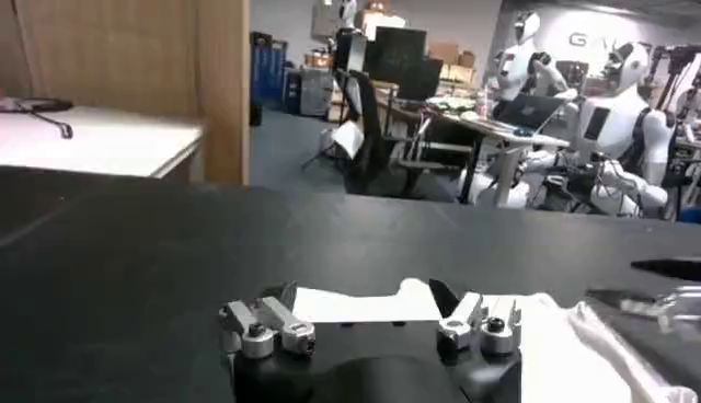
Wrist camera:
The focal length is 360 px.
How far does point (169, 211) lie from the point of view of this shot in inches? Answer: approx. 20.3 in
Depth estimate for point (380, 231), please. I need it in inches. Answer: approx. 21.0 in
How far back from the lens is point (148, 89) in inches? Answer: approx. 51.6 in
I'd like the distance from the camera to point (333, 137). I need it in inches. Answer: approx. 144.3 in
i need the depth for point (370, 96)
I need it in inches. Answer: approx. 65.8 in
